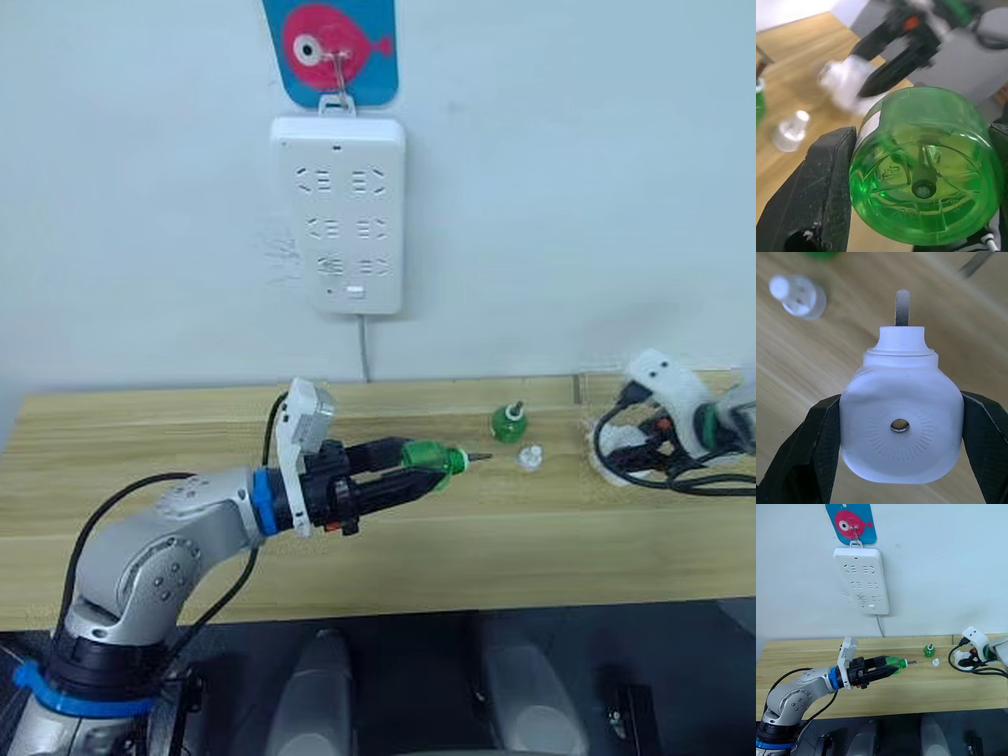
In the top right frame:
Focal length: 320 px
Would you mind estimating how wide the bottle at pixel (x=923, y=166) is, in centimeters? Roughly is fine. 4
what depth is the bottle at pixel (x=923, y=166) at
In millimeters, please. 86
